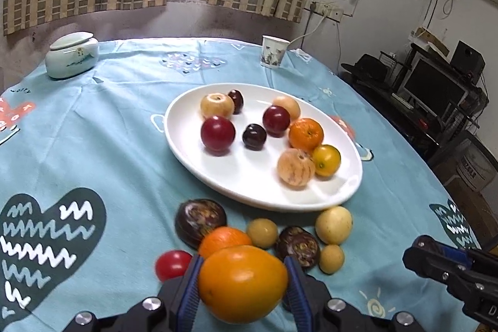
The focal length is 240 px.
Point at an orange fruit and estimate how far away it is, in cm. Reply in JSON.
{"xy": [242, 287], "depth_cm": 9.0}
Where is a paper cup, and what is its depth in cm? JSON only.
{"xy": [273, 52], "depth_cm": 51.7}
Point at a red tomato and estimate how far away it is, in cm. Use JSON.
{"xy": [173, 265], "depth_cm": 15.7}
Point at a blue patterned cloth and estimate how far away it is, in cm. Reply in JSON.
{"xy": [90, 140], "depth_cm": 24.9}
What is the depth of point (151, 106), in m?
0.320
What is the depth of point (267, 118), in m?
0.303
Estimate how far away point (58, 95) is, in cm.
30.6
